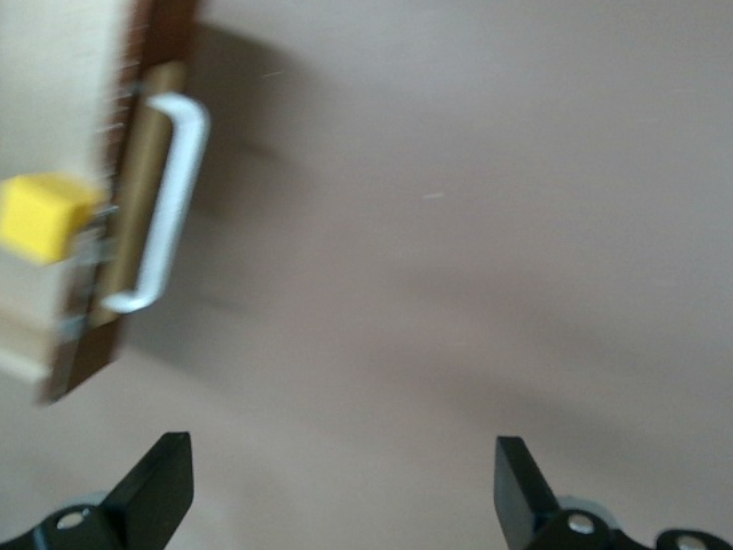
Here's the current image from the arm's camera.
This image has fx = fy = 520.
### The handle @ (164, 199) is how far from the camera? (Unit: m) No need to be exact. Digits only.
0.41

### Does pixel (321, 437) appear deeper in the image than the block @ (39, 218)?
yes

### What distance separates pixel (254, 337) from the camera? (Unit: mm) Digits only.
555

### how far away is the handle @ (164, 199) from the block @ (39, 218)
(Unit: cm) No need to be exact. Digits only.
9

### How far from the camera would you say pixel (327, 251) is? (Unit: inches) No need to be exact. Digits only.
20

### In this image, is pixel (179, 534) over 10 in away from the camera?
yes

